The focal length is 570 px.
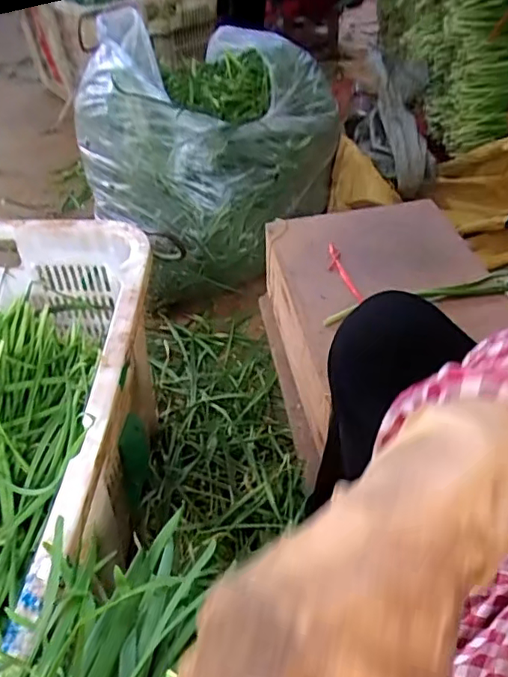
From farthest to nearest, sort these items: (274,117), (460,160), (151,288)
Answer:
(460,160) → (151,288) → (274,117)

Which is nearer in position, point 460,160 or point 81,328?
point 81,328

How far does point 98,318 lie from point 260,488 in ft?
1.045

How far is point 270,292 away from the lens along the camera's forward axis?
86.7cm

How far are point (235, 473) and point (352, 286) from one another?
0.298 metres

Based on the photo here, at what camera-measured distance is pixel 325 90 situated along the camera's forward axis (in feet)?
3.392

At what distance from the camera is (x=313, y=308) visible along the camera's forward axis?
692 mm

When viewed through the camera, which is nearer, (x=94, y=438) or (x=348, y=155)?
(x=94, y=438)

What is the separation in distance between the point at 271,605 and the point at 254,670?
17 millimetres

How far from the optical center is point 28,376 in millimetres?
648

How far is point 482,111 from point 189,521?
1064 millimetres

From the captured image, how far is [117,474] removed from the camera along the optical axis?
595mm

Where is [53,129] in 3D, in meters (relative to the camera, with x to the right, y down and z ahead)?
(-0.528, -0.549, 1.502)

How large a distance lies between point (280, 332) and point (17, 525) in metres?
0.425

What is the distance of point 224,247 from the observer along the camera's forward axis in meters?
1.007

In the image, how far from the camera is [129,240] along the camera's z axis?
2.225 ft

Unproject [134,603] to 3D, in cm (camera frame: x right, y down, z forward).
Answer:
(-6.6, 14.6, 30.9)

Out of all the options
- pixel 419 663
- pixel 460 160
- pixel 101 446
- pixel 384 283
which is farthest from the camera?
pixel 460 160

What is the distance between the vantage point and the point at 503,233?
43.69 inches

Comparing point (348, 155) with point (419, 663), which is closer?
point (419, 663)

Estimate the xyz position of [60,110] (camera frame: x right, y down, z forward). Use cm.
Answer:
(-51.8, -61.0, 152.6)

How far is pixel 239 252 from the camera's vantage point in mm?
1023

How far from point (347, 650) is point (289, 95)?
0.957 meters
